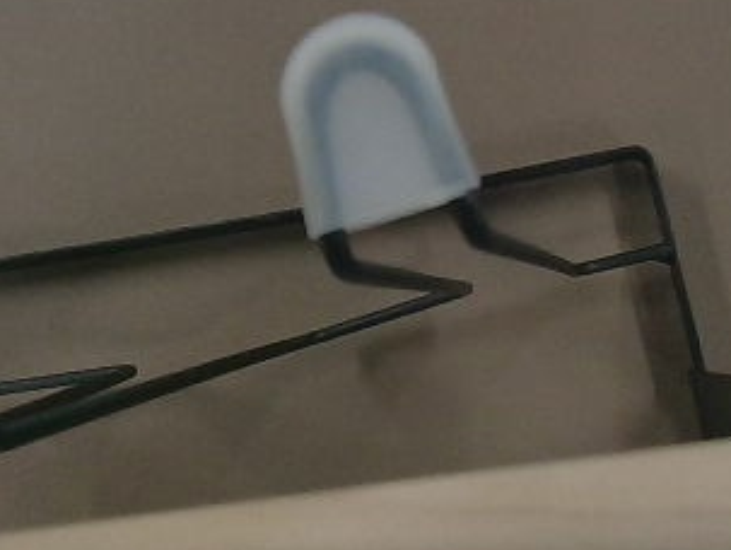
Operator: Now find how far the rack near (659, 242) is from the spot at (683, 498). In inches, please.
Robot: 7.4
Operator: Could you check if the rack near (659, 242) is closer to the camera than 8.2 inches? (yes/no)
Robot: no
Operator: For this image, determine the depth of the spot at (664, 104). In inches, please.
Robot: 11.1
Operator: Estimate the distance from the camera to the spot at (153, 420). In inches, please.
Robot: 11.8
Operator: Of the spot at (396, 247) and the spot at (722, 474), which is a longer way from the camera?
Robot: spot at (396, 247)
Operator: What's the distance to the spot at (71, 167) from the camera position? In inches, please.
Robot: 12.2
